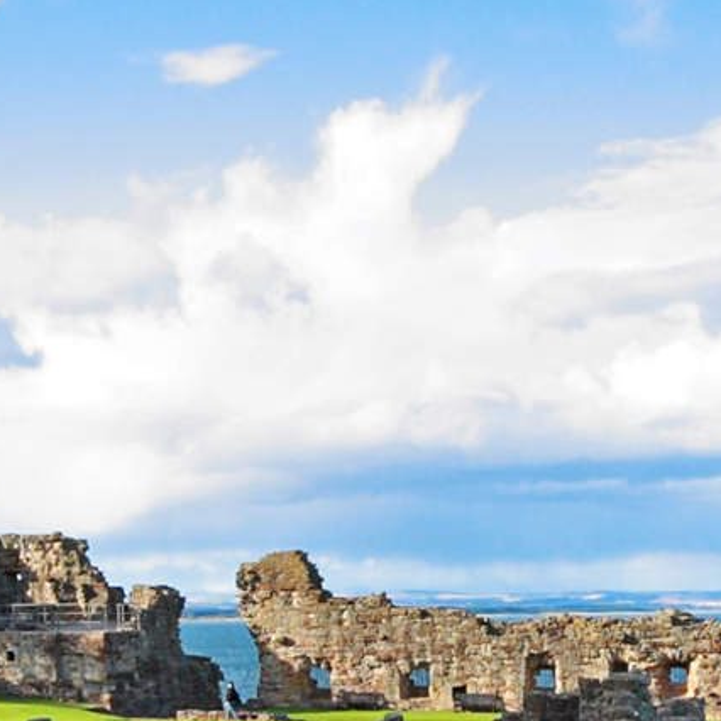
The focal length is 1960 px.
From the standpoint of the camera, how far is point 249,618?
58588 millimetres

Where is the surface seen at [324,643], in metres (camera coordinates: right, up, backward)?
(-1.05, -8.12, -56.80)

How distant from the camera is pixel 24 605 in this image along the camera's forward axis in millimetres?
56110

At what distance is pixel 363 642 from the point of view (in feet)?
185

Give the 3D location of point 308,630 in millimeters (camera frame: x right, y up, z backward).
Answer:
(-1493, -7776, -57090)

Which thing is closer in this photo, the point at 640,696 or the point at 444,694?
the point at 640,696

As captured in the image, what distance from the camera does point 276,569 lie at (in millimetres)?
58938

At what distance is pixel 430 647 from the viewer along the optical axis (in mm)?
55339

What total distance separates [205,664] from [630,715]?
83.8ft

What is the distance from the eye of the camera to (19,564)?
190 feet

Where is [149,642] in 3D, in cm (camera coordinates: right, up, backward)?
(-554, -740, -5197)

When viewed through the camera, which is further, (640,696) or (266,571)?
(266,571)

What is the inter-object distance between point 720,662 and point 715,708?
4.01ft

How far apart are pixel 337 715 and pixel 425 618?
4895 millimetres

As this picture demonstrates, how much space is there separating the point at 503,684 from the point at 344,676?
491cm

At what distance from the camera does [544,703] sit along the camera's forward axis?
3480 centimetres

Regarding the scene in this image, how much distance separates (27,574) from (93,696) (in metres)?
8.95

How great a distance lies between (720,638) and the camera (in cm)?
5264

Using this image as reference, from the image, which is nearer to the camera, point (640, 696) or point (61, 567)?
point (640, 696)

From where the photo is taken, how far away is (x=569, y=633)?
54182 mm

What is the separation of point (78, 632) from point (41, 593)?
7.12m
